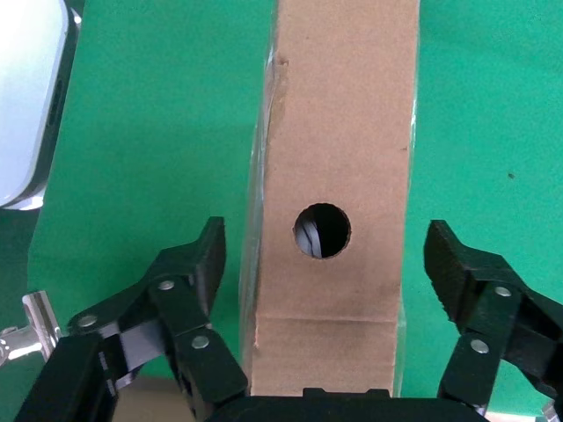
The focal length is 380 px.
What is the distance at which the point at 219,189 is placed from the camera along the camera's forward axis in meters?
0.380

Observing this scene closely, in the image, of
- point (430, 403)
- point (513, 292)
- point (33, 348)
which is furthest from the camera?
point (33, 348)

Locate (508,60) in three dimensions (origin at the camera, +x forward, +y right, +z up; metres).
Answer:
(0.390, 0.240, 0.159)

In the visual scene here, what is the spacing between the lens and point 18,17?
371 mm

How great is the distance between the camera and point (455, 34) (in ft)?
1.273

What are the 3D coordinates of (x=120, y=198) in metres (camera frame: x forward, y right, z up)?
(0.378, -0.154, 0.012)

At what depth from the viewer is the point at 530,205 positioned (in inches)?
15.35

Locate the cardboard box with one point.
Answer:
[342, 132]

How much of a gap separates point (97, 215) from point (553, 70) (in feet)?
1.613

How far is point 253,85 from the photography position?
14.96 inches

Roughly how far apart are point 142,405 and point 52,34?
0.363 meters

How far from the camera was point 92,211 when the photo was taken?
0.377m

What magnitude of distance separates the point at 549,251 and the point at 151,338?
431 millimetres

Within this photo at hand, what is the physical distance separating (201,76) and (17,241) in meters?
0.238

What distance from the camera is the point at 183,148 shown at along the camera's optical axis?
0.379 metres

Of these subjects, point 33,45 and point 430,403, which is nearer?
point 430,403

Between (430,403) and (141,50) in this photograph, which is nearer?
(430,403)

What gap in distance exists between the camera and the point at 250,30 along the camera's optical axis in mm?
380
